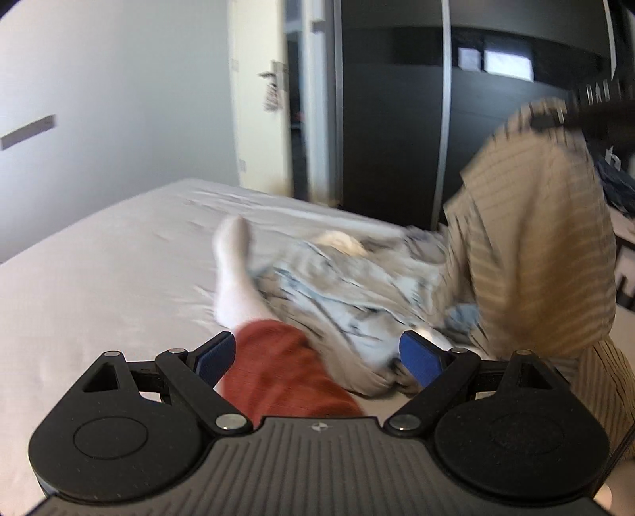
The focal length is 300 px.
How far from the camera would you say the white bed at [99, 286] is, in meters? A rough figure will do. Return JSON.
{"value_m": 0.6}
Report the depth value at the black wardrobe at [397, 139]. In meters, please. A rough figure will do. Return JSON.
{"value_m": 1.7}
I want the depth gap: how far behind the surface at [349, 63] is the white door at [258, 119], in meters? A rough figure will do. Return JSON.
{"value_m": 0.4}
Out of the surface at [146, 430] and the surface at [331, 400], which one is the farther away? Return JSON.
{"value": "surface at [331, 400]"}
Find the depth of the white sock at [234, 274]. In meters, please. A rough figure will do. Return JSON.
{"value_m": 0.5}
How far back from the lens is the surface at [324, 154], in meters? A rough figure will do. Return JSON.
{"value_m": 2.0}
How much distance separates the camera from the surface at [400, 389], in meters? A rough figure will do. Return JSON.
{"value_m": 0.4}
